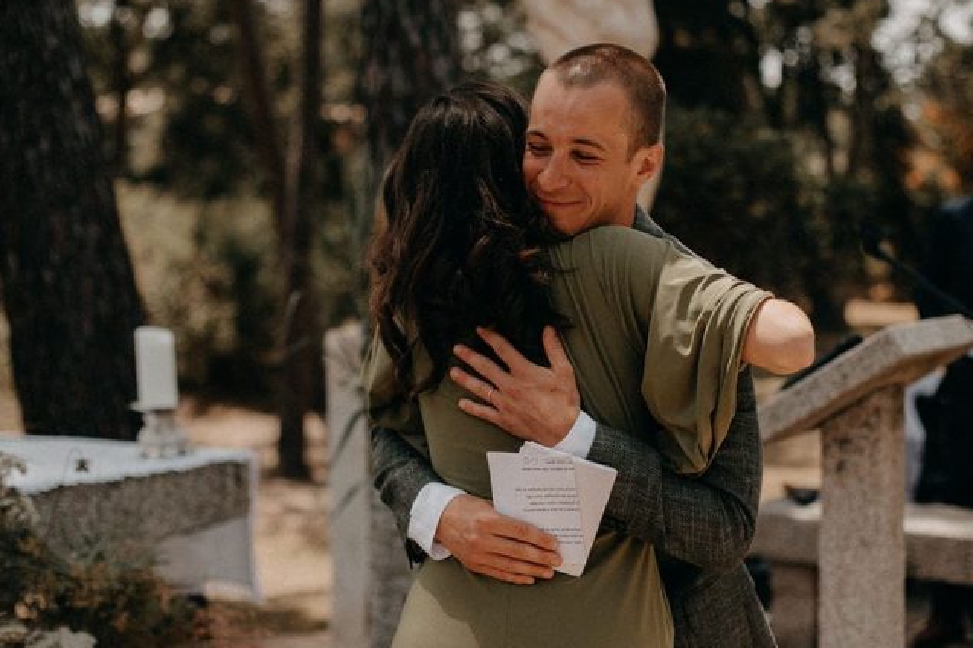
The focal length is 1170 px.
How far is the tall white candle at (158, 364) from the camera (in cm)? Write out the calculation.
Edge pixels: (156, 326), (155, 411)
Actual span ≈ 30.1 cm
Span in the image = √((156 − 155)² + (411 − 326)²) = 85 px
Distance from the camera = focal length × actual span ÷ span in the image = 1170 × 30.1 ÷ 85 = 414.3 cm
